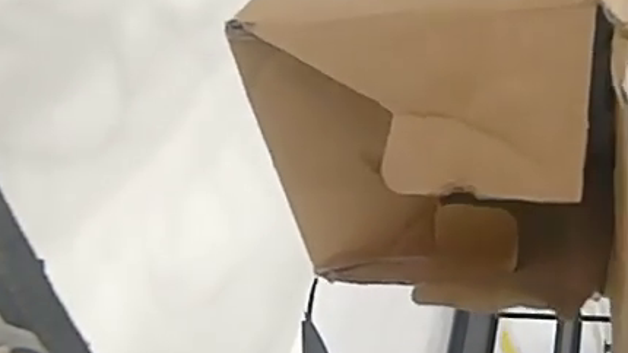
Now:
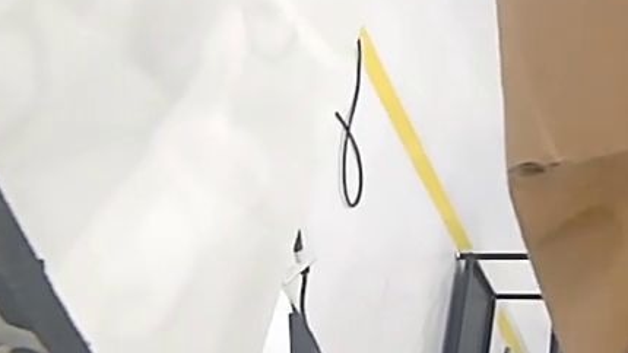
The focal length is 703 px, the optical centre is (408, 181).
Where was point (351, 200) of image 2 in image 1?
hidden
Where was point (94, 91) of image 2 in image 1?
[155, 91]
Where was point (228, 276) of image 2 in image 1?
[265, 274]
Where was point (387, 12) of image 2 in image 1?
hidden
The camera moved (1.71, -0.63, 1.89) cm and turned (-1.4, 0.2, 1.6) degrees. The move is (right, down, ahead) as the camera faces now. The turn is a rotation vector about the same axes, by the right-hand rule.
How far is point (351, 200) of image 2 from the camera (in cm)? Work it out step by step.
Same point in image 1: hidden, so can't triangulate
Depth ≈ 188.8 cm
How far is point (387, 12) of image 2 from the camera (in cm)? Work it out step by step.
Same point in image 1: hidden, so can't triangulate
Depth ≈ 217.2 cm
